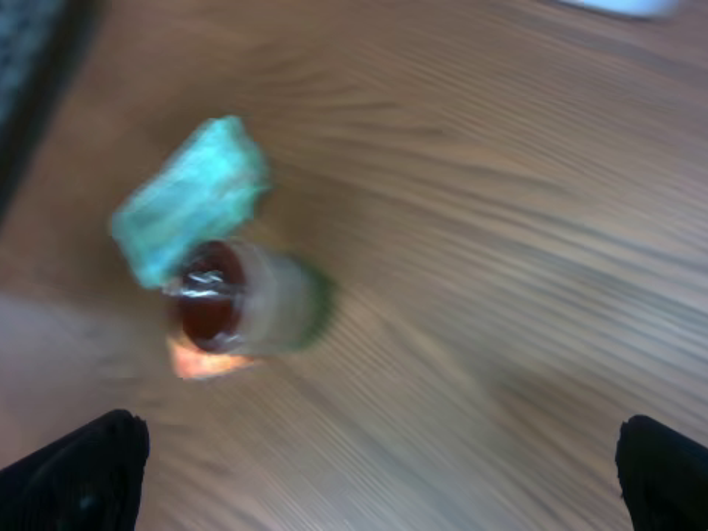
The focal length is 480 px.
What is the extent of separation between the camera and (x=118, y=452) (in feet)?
0.29

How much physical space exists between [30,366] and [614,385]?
1.600 feet

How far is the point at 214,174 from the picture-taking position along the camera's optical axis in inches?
14.36

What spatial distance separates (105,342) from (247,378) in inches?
5.96

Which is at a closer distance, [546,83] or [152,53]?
[546,83]

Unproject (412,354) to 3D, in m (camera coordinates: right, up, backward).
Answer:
(0.037, -0.056, -0.298)

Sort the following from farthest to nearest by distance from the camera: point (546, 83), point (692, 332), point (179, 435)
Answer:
point (179, 435) > point (546, 83) > point (692, 332)

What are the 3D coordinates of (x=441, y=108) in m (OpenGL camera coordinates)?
(0.058, 0.104, -0.312)

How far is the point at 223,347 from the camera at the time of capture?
0.851 ft

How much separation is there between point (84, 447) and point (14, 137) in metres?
0.51

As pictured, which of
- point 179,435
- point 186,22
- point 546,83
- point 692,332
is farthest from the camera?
point 186,22

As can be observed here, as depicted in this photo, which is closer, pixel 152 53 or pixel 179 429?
pixel 179 429

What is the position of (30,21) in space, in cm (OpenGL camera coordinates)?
(-27.4, 20.8, -42.6)

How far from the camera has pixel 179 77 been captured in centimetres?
42.6

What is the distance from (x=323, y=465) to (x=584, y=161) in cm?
25.0

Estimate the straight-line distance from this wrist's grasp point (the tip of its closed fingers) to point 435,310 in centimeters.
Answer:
20.5

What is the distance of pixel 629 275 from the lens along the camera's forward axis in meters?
0.25

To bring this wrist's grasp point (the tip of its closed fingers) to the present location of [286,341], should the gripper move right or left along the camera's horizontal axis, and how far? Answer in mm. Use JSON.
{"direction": "left", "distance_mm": 48}

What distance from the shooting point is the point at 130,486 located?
0.09m

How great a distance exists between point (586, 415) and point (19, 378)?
48.6 cm

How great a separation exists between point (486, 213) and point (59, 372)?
395 millimetres

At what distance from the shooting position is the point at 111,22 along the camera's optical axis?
47.8cm

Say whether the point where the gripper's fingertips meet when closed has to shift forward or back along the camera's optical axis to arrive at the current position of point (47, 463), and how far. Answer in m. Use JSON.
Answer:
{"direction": "back", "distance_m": 0.021}

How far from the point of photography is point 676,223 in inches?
9.53

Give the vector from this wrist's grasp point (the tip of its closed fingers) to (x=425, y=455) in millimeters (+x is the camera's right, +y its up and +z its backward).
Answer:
(36, -80, -192)

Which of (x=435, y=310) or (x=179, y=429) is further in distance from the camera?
(x=179, y=429)

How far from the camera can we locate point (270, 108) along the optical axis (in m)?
0.38
